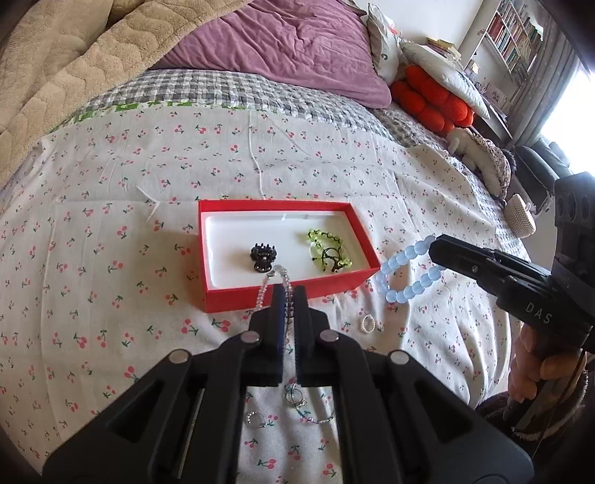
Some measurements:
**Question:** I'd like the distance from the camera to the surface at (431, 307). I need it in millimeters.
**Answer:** 285 mm

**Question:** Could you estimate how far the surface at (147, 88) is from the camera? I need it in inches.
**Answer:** 12.0 in

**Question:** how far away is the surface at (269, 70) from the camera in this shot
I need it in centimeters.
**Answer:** 49.8 cm

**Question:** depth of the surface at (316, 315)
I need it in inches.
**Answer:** 3.7 in

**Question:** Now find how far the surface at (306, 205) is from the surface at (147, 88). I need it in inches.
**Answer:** 14.9 in

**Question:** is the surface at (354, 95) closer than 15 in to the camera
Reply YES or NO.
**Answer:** NO

